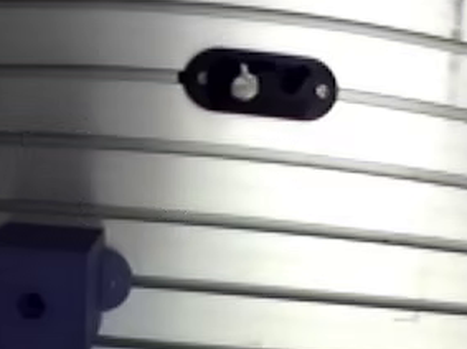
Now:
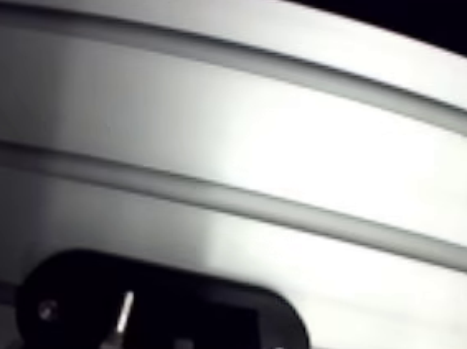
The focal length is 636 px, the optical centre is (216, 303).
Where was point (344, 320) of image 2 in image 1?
[353, 72]
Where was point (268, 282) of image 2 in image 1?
[311, 55]
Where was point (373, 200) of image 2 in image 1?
[357, 10]
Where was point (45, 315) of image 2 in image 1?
[201, 80]
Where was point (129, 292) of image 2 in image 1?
[243, 62]
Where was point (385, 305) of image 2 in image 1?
[373, 63]
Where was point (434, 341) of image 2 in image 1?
[403, 81]
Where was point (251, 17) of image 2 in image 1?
out of view
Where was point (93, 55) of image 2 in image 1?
out of view
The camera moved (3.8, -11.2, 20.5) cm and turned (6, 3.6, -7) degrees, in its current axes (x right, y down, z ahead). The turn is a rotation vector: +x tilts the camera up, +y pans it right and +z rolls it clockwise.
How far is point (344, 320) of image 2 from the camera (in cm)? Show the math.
In image 1: (353, 72)
Lens distortion: too large to triangulate
Depth ≈ 22.9 cm
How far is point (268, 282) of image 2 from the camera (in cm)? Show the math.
In image 1: (311, 55)
Lens distortion: too large to triangulate
Depth ≈ 22.4 cm
